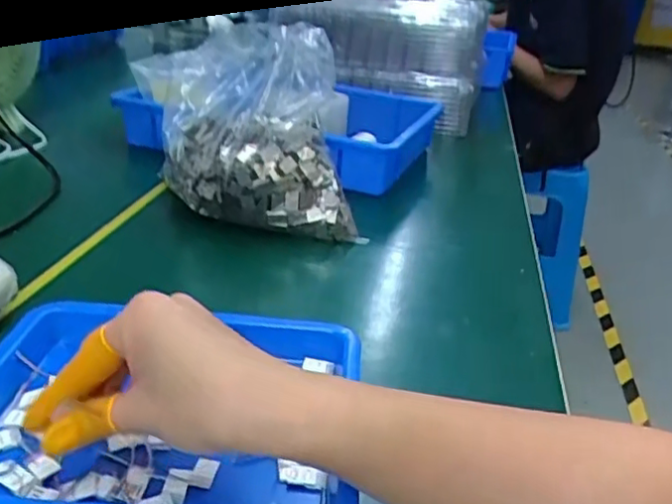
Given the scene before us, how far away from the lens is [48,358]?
1.392ft

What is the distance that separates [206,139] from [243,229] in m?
0.092

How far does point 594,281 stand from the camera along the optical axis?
7.120ft

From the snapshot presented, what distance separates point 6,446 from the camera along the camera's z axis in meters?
0.338

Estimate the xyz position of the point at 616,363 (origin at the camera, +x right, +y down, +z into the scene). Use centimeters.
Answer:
(76.9, 30.6, 175.6)

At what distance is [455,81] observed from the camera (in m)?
0.916

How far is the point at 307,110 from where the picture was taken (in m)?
0.649

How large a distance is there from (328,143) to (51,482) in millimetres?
442

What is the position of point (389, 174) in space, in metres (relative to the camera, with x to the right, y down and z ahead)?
(0.059, -0.085, 0.702)

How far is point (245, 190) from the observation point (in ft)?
1.853

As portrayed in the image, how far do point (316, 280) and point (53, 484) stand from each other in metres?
0.328

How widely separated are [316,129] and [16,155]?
0.329 m

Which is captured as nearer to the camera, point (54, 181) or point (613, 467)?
point (613, 467)

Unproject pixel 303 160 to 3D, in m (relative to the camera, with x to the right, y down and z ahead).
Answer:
(-0.030, -0.085, 0.591)

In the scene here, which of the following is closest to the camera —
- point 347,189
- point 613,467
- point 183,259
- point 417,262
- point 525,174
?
point 613,467

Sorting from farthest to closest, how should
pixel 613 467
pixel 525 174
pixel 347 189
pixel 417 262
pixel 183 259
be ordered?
pixel 525 174 → pixel 347 189 → pixel 183 259 → pixel 417 262 → pixel 613 467

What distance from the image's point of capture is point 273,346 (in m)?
0.426

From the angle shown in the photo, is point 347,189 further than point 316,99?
Yes

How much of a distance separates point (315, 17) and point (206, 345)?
0.783 meters

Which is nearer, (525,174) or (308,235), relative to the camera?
(308,235)

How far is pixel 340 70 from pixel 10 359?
2.390 ft

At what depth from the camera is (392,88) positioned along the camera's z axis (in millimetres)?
935

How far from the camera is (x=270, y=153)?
57.3cm
